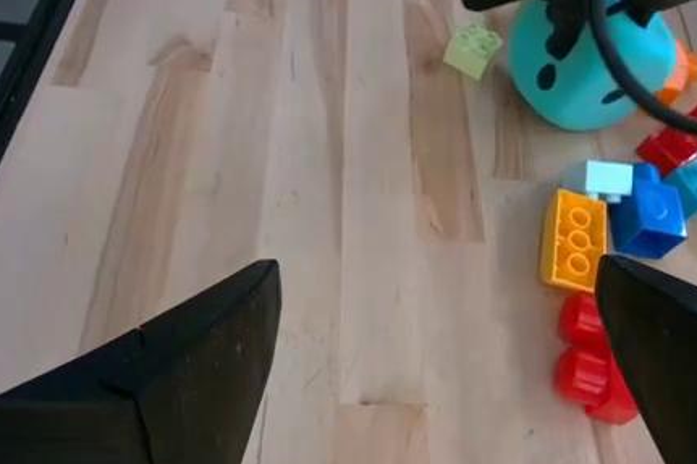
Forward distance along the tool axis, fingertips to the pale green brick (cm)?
Approx. 30.9 centimetres

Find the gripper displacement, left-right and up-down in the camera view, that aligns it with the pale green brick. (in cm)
Right: 4.1 centimetres and up: 2.2 centimetres

